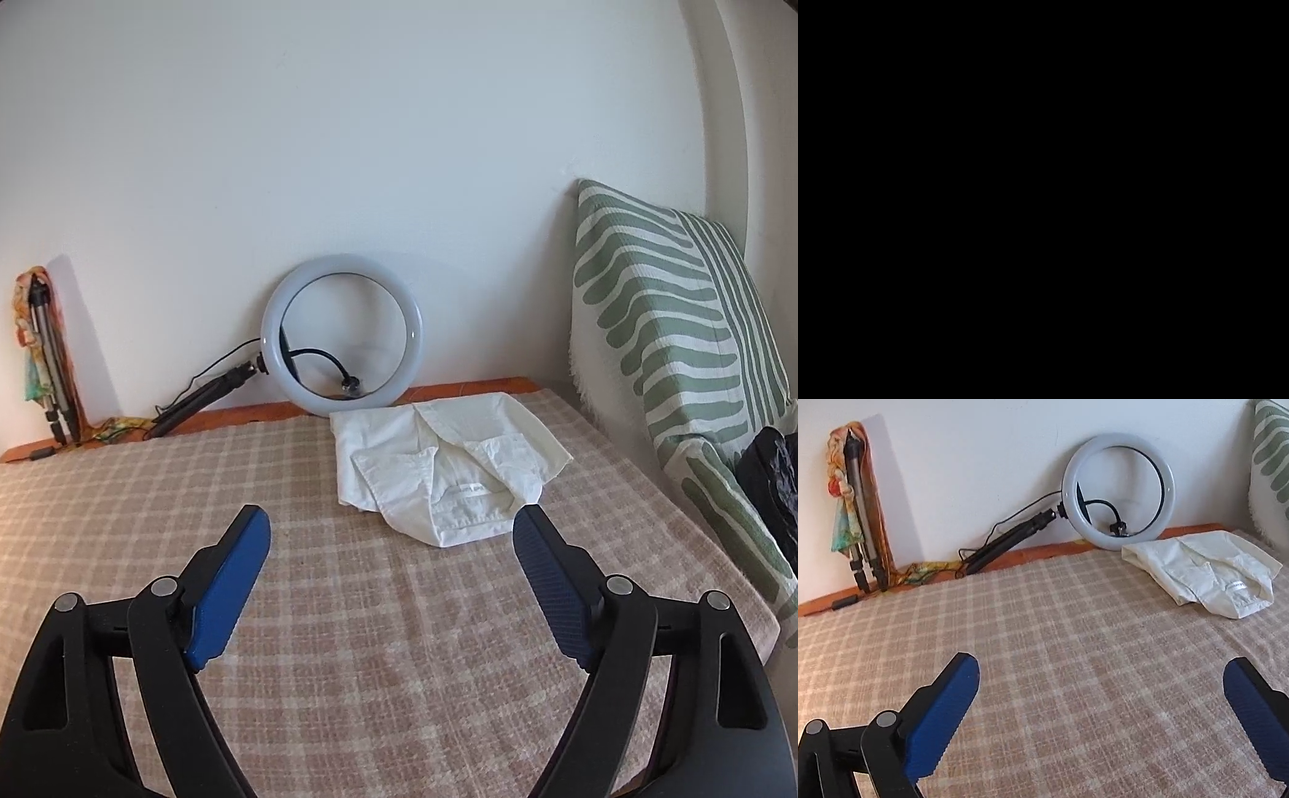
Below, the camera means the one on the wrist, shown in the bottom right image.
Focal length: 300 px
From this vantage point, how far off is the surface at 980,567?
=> 0.58 metres
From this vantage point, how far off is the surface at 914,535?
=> 0.58 metres
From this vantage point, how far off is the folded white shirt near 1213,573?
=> 0.46 metres
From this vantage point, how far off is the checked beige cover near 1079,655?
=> 0.39 metres
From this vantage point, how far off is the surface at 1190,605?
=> 0.44 metres
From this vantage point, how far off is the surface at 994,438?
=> 0.51 metres
